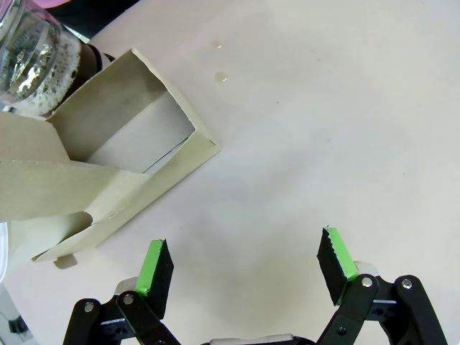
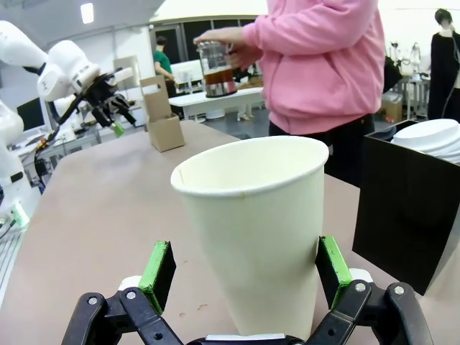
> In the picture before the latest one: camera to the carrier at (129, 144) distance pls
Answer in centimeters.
25.9
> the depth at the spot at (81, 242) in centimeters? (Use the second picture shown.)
37.5
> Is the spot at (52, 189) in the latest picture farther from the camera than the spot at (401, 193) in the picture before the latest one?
Yes
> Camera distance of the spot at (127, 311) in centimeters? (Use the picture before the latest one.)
8.2
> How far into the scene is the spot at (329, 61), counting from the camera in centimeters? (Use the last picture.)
51.6
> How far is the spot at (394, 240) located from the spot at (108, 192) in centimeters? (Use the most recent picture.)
54.8
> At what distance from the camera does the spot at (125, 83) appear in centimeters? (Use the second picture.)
578.5
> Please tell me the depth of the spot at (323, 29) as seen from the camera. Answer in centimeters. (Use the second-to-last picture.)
23.7
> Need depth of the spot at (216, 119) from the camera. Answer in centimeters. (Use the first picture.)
24.9
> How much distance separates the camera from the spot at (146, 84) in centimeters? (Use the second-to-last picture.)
22.3
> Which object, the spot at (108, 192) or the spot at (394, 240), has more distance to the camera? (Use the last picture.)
spot at (108, 192)
